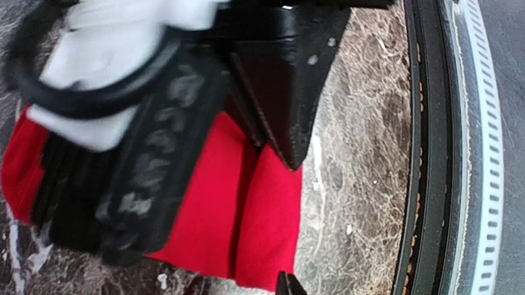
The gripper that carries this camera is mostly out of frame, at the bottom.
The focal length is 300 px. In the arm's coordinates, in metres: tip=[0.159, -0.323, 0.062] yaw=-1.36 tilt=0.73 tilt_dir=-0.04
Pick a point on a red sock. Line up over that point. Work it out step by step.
Red sock: pixel (245, 223)
Where the gripper would land: (223, 264)
Error right in the picture ≈ 0.009 m
Error up in the picture ≈ 0.020 m
Picture right, in the arm's axes = (cos(yaw), sin(yaw)) = (cos(-1.36), sin(-1.36)) = (0.209, -0.978)
Picture up, in the arm's axes = (-sin(yaw), cos(yaw)) = (0.978, 0.209)
Move = error right × picture right + error up × picture up = 0.009 × (0.209, -0.978) + 0.020 × (0.978, 0.209) = (0.021, -0.005) m
Target = tip + move = (0.159, -0.323) + (0.021, -0.005) = (0.180, -0.328) m
Length of the move = √(0.021² + (-0.005)²) = 0.022 m
Lined up before moving (within 0.02 m)? 0.022 ≥ 0.02, so no
